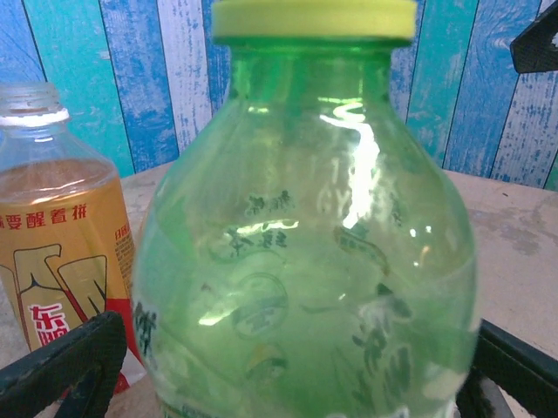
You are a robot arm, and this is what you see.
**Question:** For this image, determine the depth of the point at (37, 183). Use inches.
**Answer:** 6.0 in or so.

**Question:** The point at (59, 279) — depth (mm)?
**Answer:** The point at (59, 279) sits about 165 mm away.

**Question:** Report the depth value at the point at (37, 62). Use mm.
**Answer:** Maybe 425 mm.

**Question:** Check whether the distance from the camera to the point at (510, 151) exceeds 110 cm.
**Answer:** No.

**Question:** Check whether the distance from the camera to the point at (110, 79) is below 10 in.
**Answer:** No.

